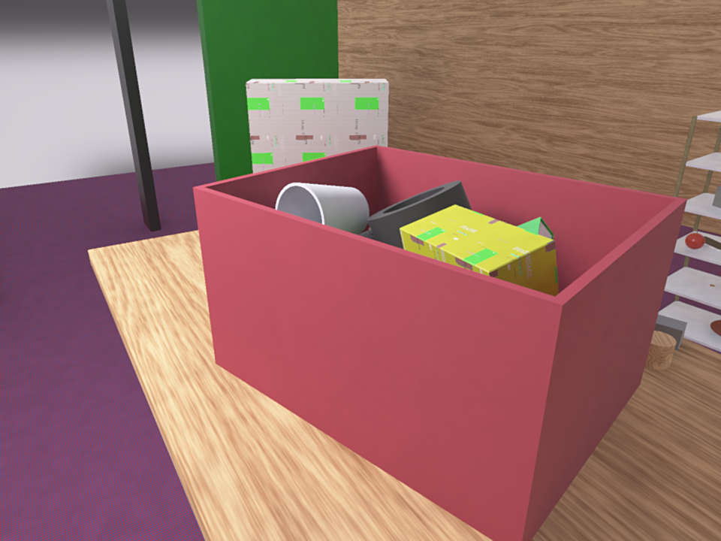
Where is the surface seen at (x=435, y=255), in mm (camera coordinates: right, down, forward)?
(63, -12, 463)

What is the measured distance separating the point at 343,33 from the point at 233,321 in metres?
5.540

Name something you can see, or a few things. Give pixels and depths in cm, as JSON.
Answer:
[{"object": "cylinder", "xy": [660, 351], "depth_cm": 64.3}]

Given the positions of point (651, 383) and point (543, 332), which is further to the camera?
point (651, 383)

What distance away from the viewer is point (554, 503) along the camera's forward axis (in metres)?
0.463

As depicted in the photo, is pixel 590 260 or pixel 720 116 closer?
pixel 590 260

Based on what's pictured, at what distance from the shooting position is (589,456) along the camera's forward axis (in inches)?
20.52

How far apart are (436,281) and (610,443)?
29.0cm

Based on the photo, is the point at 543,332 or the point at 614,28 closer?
the point at 543,332

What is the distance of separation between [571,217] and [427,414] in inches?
12.04

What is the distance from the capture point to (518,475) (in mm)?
397

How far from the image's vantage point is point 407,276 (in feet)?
1.345

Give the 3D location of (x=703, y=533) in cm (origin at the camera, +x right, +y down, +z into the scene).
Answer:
(27.8, 21.3, 44.2)

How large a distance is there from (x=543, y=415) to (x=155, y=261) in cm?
76.4

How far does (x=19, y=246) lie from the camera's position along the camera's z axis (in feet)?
10.295

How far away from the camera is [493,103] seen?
4367 millimetres

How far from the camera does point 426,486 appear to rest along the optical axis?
0.470m

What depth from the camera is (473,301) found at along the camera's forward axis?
0.376 metres
